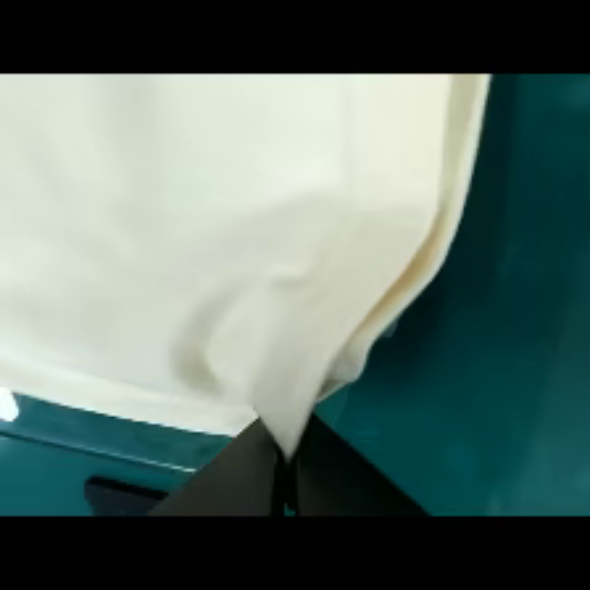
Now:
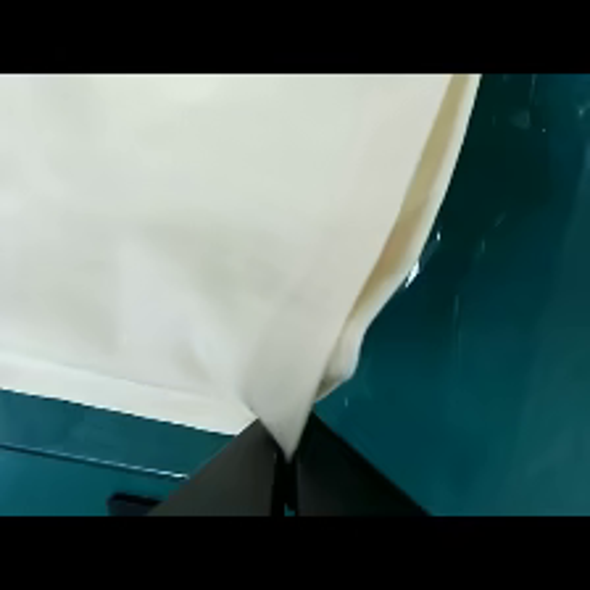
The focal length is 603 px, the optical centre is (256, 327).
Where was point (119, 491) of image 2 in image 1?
[96, 476]
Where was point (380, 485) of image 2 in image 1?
on the gripper
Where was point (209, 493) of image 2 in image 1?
on the gripper
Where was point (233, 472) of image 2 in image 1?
on the gripper
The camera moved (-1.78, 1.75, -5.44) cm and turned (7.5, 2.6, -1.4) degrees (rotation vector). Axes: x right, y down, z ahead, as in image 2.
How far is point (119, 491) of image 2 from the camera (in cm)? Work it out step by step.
Same point in image 1: (96, 476)
Lens distortion: small
Corrected for the turn = (96, 476) rotated by (-7.5, -2.6, 1.4) degrees = (54, 561)
Shift in y = 561 − 491 = 70 px
Pixels from centre = 561 − 327 = 234 px
Depth = (focal length × move down − pixels from centre × move ahead) ÷ shift = (603 × 1.75 − 234 × (-5.44)) ÷ 70 = (1055.25 − (-1272.96)) ÷ 70 = 2328.21 ÷ 70 = 33.3 cm
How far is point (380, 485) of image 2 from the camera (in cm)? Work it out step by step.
Same point in image 1: it moves with the camera, so can't triangulate
Depth by eye ≈ 11.5 cm
